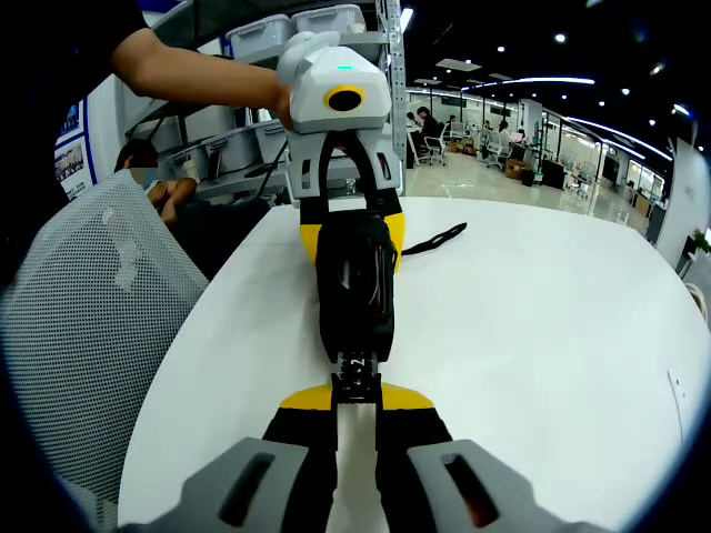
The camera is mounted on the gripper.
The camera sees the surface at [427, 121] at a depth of 156.0 inches.
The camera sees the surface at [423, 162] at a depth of 159.5 inches.
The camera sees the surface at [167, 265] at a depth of 8.1 inches.
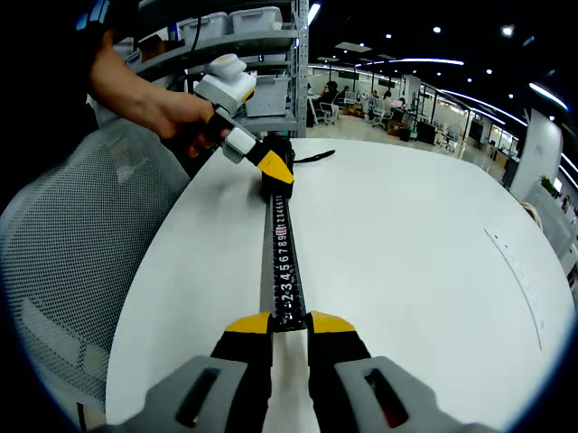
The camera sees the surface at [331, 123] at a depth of 166.1 inches.
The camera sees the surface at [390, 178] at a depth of 14.1 inches.
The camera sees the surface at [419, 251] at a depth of 8.1 inches.
